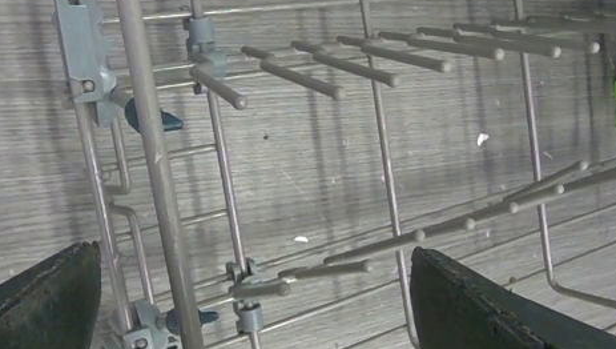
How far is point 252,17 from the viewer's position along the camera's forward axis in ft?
0.97

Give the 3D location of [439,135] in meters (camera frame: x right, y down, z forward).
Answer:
(0.081, -0.024, 0.364)

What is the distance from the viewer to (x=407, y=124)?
0.35 metres

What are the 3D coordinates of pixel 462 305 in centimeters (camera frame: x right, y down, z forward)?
(2.9, 2.5, 11.1)

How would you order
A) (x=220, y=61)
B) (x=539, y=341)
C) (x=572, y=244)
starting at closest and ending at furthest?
(x=539, y=341), (x=220, y=61), (x=572, y=244)

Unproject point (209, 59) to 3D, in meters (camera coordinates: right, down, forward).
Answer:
(-0.046, -0.053, 0.266)

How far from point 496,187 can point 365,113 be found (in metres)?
0.12

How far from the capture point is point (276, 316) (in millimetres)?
312

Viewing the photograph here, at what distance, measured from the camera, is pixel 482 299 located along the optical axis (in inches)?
4.06

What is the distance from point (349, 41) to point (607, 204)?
0.851 feet

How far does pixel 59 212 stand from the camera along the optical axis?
0.828ft

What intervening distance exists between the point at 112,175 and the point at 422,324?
0.18 m

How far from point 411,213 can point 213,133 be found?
137 mm

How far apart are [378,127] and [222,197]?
3.83 inches

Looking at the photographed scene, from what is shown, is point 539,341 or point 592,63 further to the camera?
point 592,63

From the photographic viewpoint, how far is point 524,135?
403 mm

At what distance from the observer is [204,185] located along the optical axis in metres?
0.29

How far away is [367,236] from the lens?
340mm

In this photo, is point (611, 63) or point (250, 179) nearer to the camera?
point (250, 179)

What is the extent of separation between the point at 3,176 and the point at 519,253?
12.90 inches

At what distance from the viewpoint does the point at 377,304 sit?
0.35 meters

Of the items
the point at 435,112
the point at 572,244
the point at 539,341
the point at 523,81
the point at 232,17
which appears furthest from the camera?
the point at 572,244

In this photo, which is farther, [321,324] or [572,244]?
[572,244]
